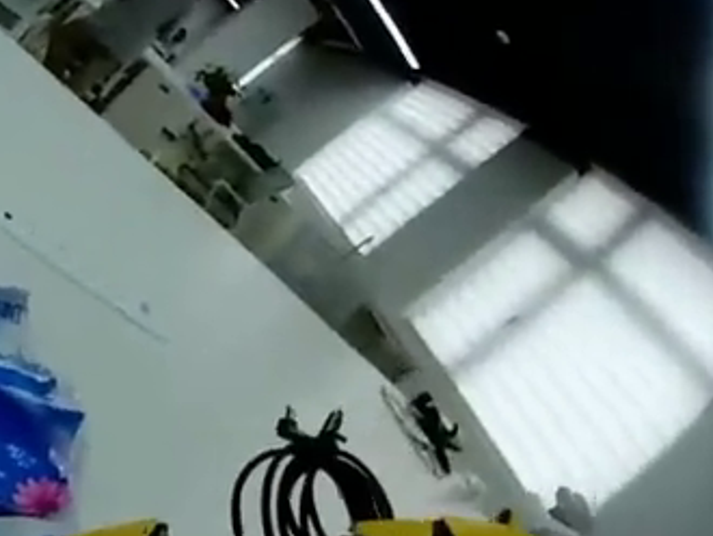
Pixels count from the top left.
more distant of the spot at column 418, row 461 / the spot at column 580, row 180 - The spot at column 580, row 180
the spot at column 256, row 106 depth - 621 centimetres
the spot at column 346, row 61 range from camera - 596 centimetres
z offset the spot at column 547, row 435 from the spot at column 415, row 485 - 115 centimetres
the spot at column 493, row 232 observed depth - 315 centimetres
distance the spot at column 547, row 435 to the spot at column 415, row 485 - 149 centimetres
